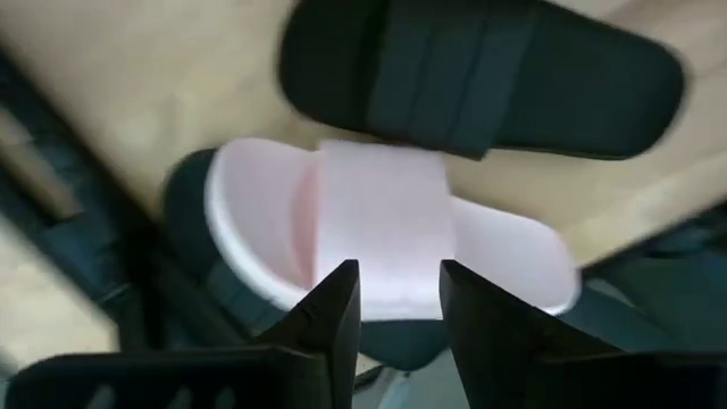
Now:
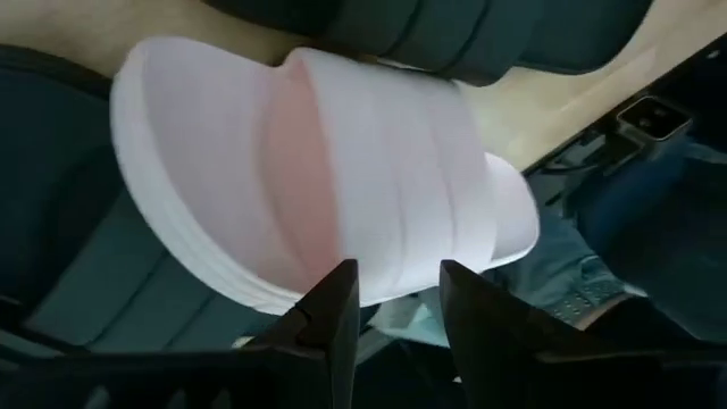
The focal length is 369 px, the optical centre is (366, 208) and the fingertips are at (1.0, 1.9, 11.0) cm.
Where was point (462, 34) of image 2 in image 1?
[448, 119]
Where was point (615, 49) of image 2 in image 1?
[651, 139]
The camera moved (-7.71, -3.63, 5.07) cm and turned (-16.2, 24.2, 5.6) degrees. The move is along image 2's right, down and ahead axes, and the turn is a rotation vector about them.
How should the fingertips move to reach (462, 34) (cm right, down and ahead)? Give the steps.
In image 1: (448, 119)
Lens distortion: small
Without the rotation = (448, 119) rotated by (16.2, -24.2, -5.6) degrees = (273, -5)
Shift in x = 273 − 462 = -189 px
Pixels from centre = 273 − 366 = -93 px
Depth = (focal length × move right − pixels from centre × move ahead) / shift = (369 × (-7.71) − (-93) × 5.07) / (-189) = (-2844.99 − (-471.51)) / (-189) = -2373.48 / (-189) = 12.6 cm
Right of the camera = (x − centre x) × depth / focal length = (462 − 366) × 12.6 / 369 = 3.3 cm
Down from the camera = (y − centre y) × depth / focal length = (34 − 208) × 12.6 / 369 = -5.9 cm
From the fingertips = (right, down, depth) − fingertips = (3.3, -5.9, 12.6) − (1.0, 1.9, 11.0) = (2.3, -7.8, 1.6) cm
Would the fingertips close on that exact spot? no
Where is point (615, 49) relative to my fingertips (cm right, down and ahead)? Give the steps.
In image 1: (651, 139)
Lens distortion: small
Without the rotation = (651, 139) rotated by (16.2, -24.2, -5.6) degrees = (457, 28)
Shift in x = 457 − 615 = -158 px
Pixels from centre = 457 − 366 = 91 px
Depth = (focal length × move right − pixels from centre × move ahead) / shift = (369 × (-7.71) − 91 × 5.07) / (-158) = (-2844.99 − 461.37) / (-158) = -3306.36 / (-158) = 20.9 cm
Right of the camera ≈ 14.3 cm
Down from the camera ≈ -9.1 cm
From the fingertips = (right, down, depth) − fingertips = (14.3, -9.1, 20.9) − (1.0, 1.9, 11.0) = (13.3, -11.0, 9.9) cm
Would the fingertips close on that exact spot? no
